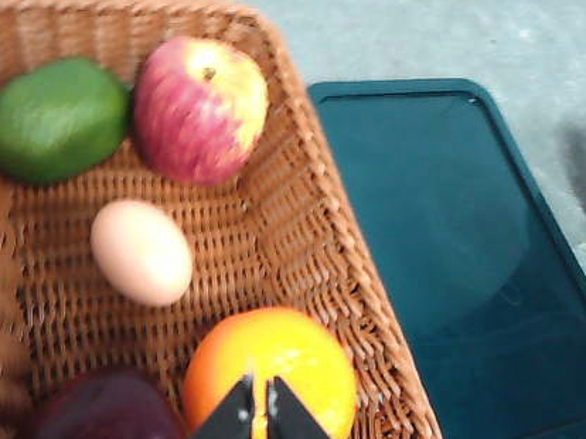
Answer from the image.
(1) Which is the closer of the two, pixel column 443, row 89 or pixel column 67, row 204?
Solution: pixel column 67, row 204
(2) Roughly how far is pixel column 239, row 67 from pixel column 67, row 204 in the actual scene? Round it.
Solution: 12 centimetres
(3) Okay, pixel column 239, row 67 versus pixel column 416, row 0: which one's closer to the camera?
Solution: pixel column 239, row 67
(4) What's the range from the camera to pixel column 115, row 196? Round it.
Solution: 36 centimetres
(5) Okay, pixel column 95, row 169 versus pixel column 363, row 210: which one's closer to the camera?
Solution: pixel column 95, row 169
